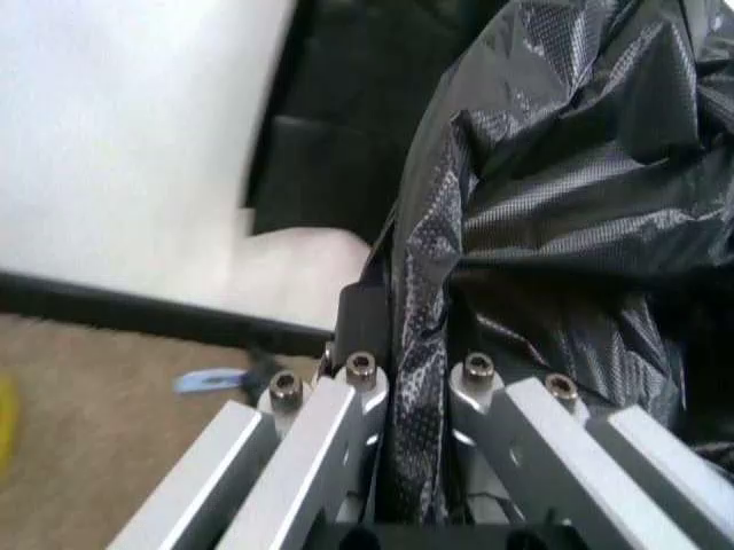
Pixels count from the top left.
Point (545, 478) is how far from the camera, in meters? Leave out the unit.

0.069

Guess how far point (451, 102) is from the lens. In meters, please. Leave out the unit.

0.115

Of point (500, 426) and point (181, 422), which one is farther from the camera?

point (181, 422)

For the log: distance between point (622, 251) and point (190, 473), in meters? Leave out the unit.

0.146

